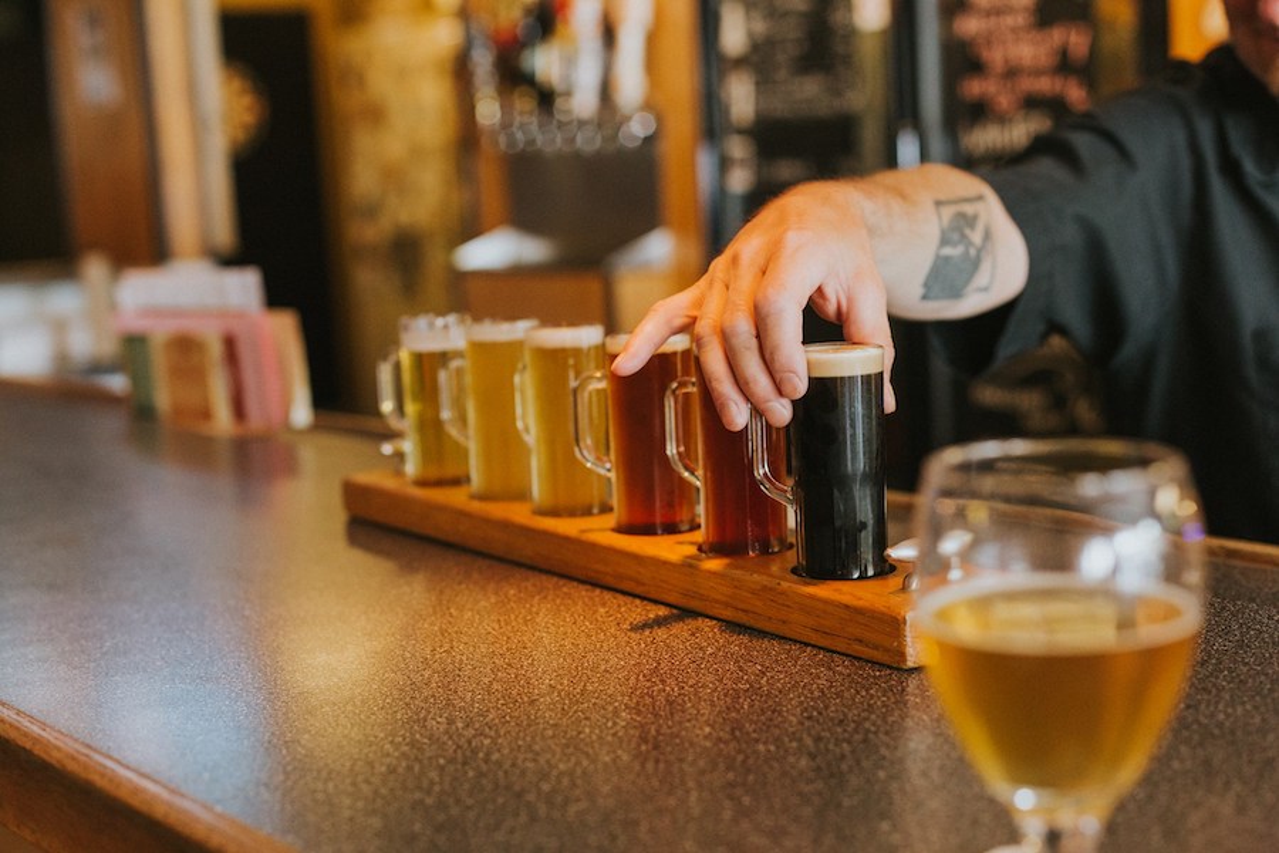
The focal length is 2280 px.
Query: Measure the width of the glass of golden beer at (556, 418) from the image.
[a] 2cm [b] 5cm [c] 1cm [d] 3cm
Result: b
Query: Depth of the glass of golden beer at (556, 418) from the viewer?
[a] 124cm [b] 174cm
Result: a
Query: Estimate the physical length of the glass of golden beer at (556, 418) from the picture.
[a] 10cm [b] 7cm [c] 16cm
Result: a
